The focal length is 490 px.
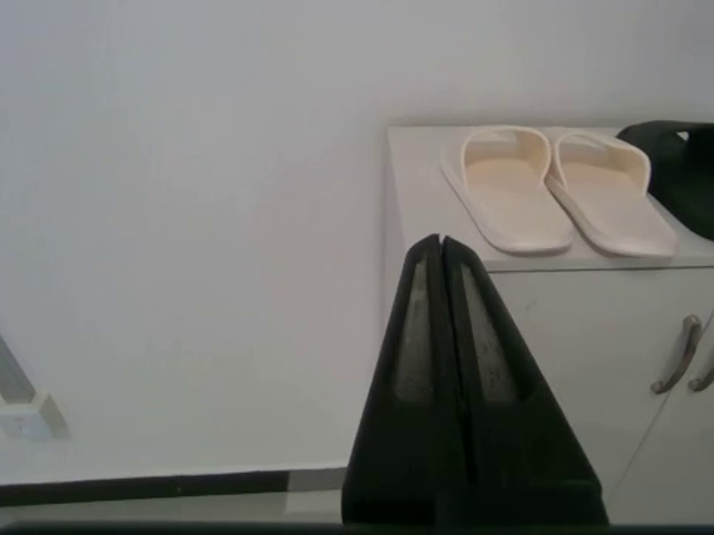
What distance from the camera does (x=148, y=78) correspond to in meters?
0.45

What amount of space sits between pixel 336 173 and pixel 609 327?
0.30 m

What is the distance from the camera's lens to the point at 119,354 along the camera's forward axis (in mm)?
627

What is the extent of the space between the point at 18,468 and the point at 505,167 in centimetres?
81.4

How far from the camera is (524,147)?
34.5 centimetres

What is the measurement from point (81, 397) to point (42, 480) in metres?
0.21

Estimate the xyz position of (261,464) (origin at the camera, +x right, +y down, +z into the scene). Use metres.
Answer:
(-0.149, 0.307, 0.765)

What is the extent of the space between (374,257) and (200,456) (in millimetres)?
436

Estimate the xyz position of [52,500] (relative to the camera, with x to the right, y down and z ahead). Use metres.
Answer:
(-0.469, 0.361, 0.784)

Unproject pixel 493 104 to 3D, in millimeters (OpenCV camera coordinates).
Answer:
(134, -161, 470)

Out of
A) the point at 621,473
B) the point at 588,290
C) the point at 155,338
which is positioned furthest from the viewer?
the point at 155,338

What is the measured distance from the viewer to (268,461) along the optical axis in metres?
0.76

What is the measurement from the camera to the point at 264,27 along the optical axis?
1.409 feet

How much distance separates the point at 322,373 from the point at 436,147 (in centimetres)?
36.3

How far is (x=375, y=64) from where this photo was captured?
1.468 ft

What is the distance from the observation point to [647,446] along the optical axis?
1.337 ft

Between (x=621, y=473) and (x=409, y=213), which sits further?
(x=621, y=473)

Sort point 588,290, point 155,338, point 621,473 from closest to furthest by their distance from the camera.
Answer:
point 588,290 < point 621,473 < point 155,338

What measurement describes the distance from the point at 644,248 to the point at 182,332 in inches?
20.41

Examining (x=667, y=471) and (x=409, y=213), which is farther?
(x=667, y=471)

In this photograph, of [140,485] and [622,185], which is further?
[140,485]

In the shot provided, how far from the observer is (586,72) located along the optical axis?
45.6 cm

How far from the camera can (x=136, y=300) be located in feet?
1.91
